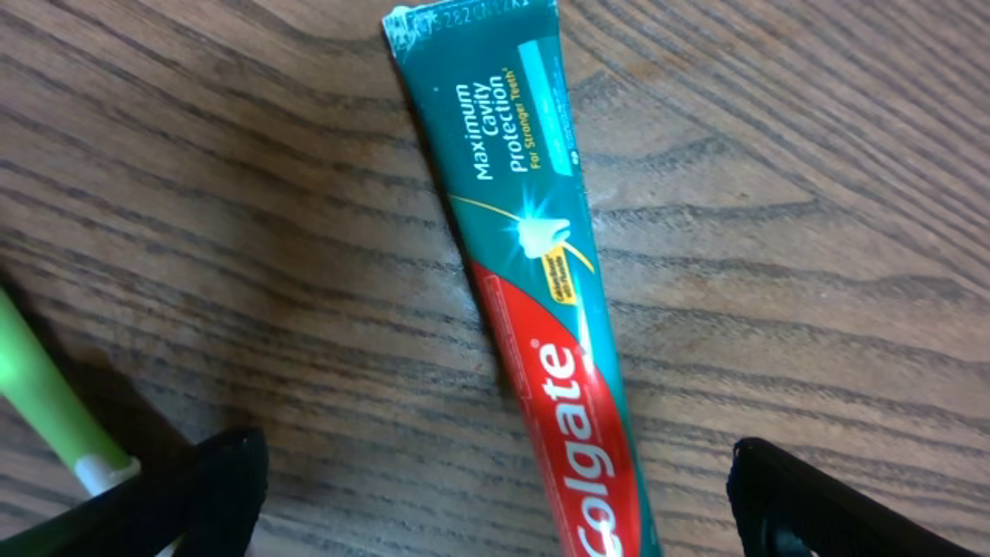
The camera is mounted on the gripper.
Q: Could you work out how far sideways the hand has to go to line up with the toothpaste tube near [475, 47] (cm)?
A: Estimate: 0.3 cm left.
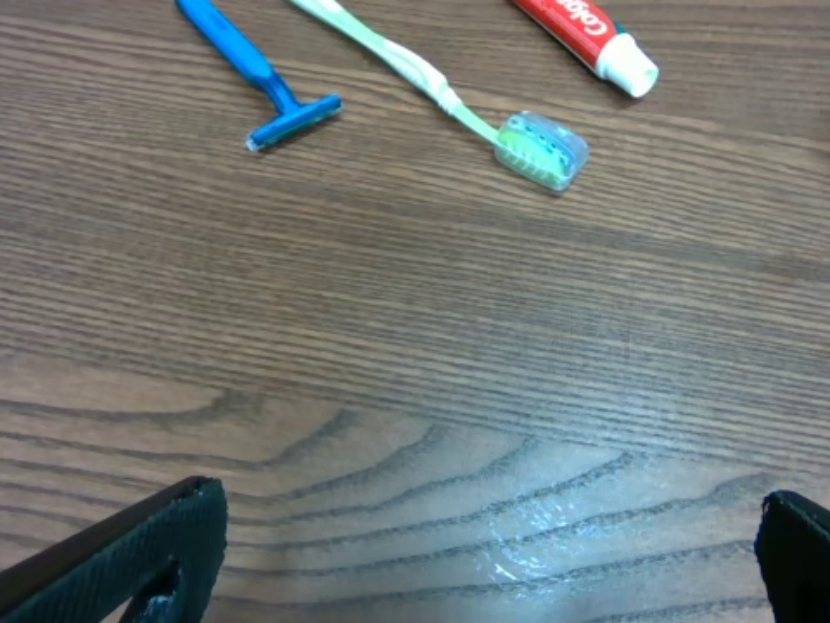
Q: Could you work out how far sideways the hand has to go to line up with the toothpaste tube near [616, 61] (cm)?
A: Estimate: 5.8 cm right.
